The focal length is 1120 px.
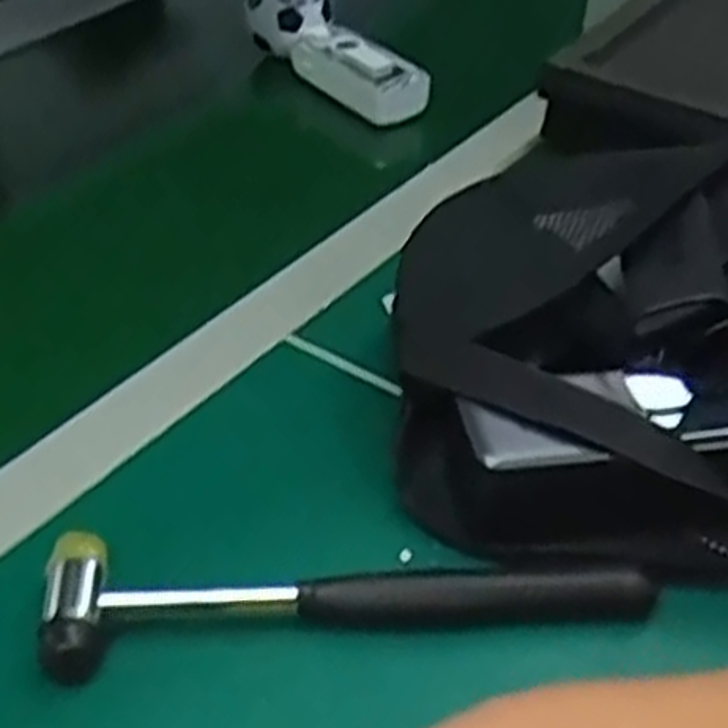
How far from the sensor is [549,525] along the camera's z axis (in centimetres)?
46.7

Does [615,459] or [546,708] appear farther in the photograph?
[615,459]

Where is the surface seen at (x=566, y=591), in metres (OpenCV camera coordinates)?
(0.080, 0.090, 0.443)

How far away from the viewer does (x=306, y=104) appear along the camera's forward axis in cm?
83.3

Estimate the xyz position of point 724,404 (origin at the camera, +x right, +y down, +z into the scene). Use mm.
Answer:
(156, 18, 498)

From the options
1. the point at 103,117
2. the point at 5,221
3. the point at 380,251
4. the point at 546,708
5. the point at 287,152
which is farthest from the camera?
the point at 103,117

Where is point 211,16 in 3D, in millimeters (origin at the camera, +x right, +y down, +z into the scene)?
(-210, -476, 1563)

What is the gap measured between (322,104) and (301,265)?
226mm

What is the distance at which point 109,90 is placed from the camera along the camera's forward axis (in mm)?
1520

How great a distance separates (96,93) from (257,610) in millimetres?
1206

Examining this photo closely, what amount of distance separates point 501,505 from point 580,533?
3.4cm

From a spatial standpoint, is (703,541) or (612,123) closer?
(703,541)

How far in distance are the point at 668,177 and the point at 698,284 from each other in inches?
2.20

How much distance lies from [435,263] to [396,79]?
10.28 inches

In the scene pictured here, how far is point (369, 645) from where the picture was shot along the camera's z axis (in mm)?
436

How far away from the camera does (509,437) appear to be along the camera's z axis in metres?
0.46

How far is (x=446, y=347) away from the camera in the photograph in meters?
0.50

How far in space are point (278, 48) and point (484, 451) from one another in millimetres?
465

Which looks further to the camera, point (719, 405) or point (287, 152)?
point (287, 152)

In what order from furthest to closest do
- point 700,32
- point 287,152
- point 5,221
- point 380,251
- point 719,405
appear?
point 5,221 → point 700,32 → point 287,152 → point 380,251 → point 719,405

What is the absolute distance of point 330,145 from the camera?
0.84 m

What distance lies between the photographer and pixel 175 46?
5.129 ft

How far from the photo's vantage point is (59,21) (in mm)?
1436
